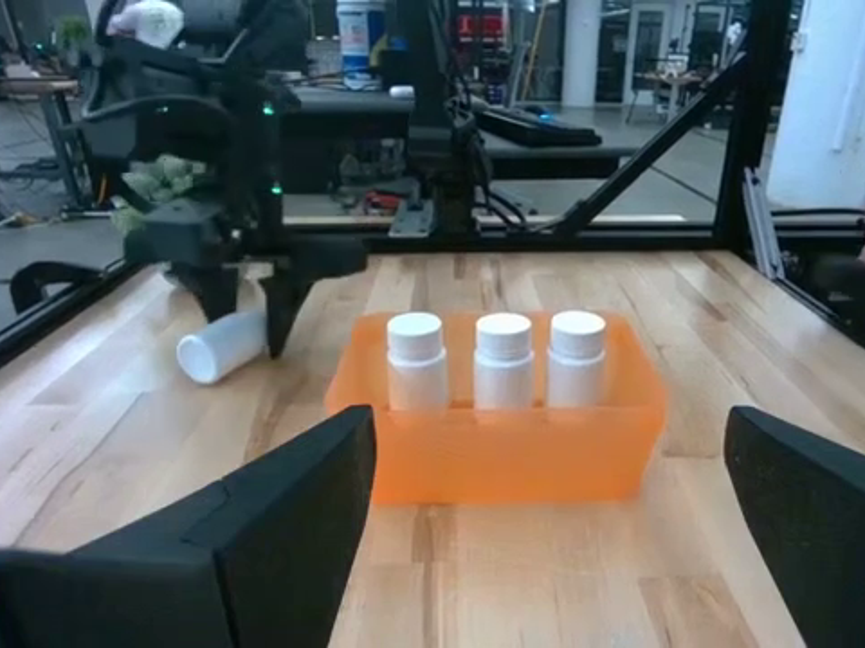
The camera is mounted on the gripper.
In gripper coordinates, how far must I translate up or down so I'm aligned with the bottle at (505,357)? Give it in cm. down by 8.6cm
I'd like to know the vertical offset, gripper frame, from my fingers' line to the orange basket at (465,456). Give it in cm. down by 12.3cm
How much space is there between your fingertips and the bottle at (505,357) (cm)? roughly 25.6cm
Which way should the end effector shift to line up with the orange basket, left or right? left
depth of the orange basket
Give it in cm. roughly 32.7cm
